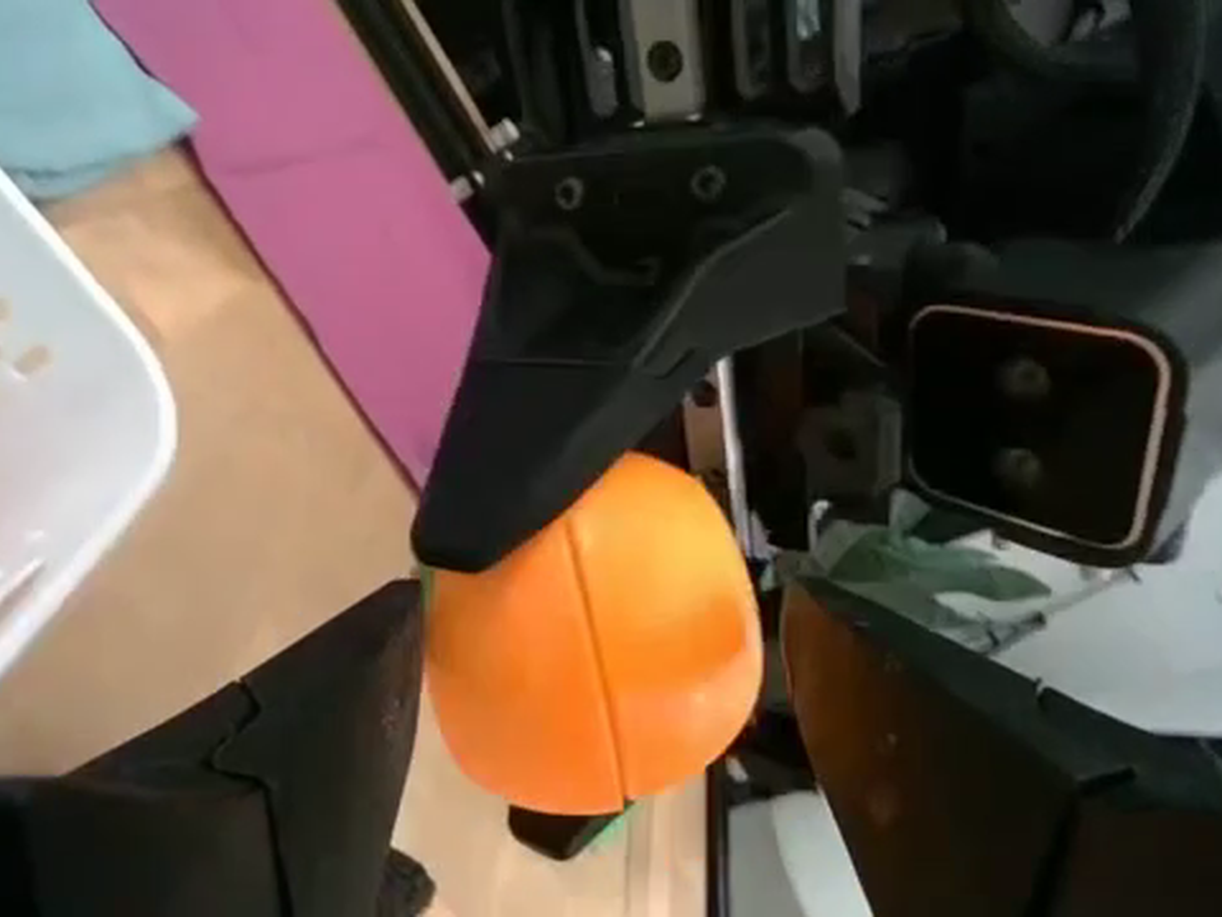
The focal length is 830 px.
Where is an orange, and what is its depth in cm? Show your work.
Location: (594, 640)
Opposite edges: (448, 743), (744, 563)
Span in pixels = sqrt((744 - 448)^2 + (743 - 563)^2) = 346 px
Physical span ≈ 4.9 cm
Depth = focal length * physical span / span in pixels = 830 * 4.9 / 346 = 11.8 cm
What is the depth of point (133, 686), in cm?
22.8
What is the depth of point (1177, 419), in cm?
13.3
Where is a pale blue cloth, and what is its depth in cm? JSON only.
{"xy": [24, 62], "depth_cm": 28.0}
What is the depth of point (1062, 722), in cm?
6.6
